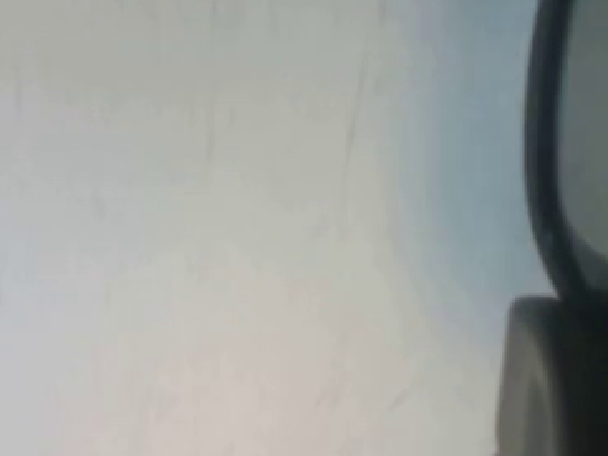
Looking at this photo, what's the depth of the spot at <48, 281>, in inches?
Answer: 7.6 inches from the camera.
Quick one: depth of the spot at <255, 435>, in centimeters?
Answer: Its depth is about 21.1 centimeters.
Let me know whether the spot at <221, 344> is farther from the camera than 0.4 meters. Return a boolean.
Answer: false
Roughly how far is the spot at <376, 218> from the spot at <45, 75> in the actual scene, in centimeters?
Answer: Estimated: 6.7 centimeters.
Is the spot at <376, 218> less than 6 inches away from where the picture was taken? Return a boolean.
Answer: false
